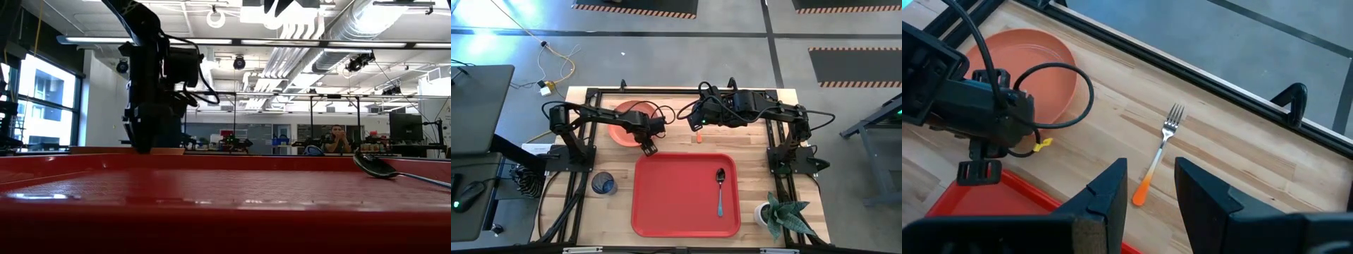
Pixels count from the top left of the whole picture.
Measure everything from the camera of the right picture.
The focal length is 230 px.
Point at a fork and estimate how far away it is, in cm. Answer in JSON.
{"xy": [1157, 153], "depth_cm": 43.7}
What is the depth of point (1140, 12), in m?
1.718
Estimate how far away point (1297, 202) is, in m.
0.413
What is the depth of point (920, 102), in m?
0.208
